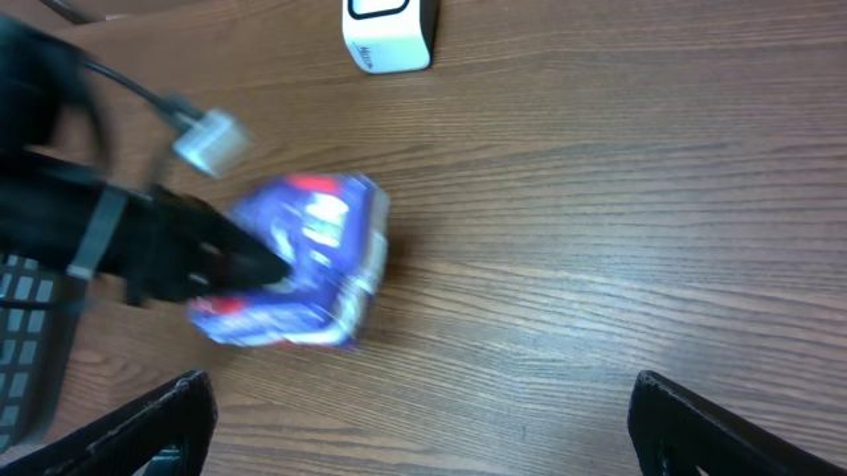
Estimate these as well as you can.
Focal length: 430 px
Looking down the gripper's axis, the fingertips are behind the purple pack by 22.1 cm.
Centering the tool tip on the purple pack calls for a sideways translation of 7.8 cm to the left.
